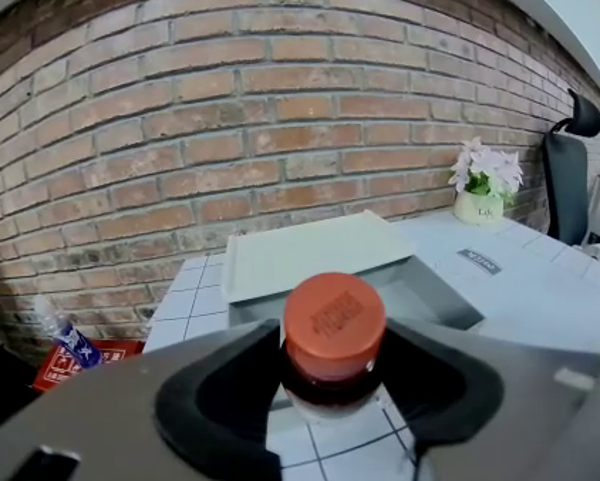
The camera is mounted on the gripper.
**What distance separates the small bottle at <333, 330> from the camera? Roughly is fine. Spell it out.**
six centimetres

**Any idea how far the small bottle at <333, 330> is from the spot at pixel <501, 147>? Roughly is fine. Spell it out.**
eighty-two centimetres

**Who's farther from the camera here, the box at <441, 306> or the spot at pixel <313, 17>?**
the spot at pixel <313, 17>

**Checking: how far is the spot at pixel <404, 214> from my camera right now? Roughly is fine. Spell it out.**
fifty-one centimetres

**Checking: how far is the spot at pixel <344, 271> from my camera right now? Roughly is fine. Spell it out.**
twenty-four centimetres

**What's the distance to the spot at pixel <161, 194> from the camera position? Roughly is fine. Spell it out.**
thirty-nine centimetres

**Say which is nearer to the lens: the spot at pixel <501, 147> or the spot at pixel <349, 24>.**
the spot at pixel <349, 24>

